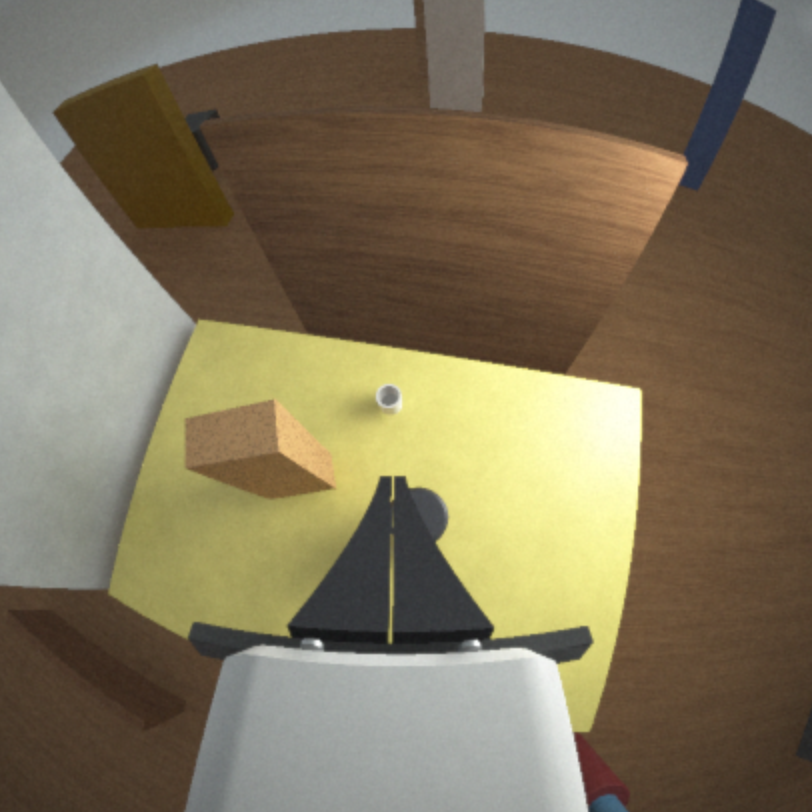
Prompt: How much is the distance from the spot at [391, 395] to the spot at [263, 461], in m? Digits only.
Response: 0.27

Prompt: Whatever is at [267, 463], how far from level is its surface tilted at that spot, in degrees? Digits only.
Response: 89

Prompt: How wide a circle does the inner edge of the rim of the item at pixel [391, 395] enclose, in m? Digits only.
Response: 0.03

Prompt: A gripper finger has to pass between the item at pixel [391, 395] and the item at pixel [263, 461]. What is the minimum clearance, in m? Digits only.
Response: 0.10

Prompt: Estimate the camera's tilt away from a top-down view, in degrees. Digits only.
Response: 20

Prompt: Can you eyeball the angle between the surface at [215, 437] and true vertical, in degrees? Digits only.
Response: 90

